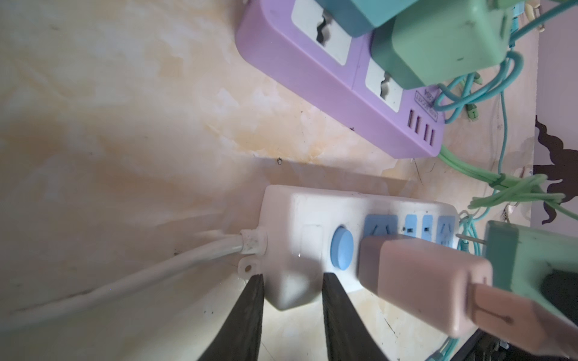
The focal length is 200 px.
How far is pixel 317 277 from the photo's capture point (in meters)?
0.095

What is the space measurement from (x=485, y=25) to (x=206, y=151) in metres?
0.126

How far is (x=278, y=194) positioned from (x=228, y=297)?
0.190 feet

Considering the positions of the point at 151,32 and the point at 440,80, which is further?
the point at 440,80

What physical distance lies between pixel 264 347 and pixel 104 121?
13.2 centimetres

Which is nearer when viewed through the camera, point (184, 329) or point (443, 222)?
point (184, 329)

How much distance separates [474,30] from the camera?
8.0cm

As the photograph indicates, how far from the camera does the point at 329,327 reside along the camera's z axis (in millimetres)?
82

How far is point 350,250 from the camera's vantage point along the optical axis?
0.339 feet

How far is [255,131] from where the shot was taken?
0.109 metres

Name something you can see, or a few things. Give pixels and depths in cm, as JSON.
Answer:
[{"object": "white plastic power strip", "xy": [313, 212], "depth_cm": 9.4}]

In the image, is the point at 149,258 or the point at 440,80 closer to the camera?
the point at 149,258

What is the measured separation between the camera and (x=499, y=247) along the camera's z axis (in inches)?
5.04

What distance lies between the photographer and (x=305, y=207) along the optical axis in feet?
0.301

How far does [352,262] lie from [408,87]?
103 millimetres

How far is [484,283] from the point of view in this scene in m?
0.080

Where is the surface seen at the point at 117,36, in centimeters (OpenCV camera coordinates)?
(-6.8, -4.9, 7.8)

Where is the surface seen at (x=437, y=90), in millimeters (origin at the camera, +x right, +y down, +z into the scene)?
(109, -57, 151)
